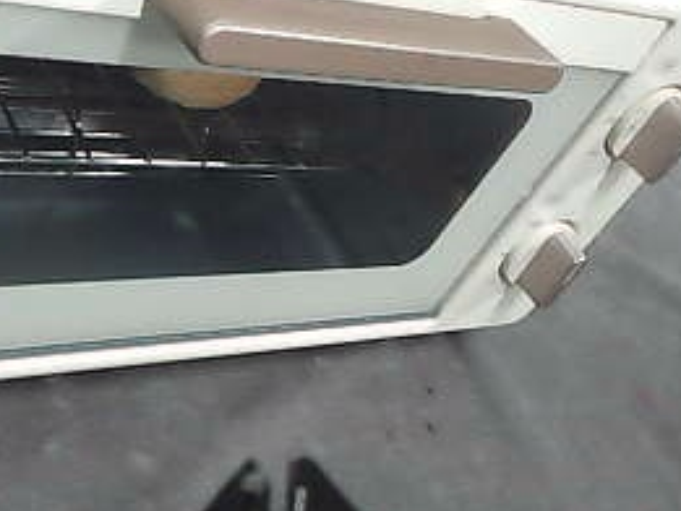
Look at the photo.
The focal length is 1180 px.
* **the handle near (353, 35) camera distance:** 303 millimeters.
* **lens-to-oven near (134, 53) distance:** 301 millimeters.
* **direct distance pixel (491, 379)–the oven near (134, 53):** 316 millimeters.
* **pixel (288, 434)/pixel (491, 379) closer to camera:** Pixel (288, 434).
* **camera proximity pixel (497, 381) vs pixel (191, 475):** Pixel (191, 475).
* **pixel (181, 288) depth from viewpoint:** 413 millimeters.
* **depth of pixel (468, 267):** 498 millimeters.
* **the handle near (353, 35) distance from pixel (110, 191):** 199 millimeters.
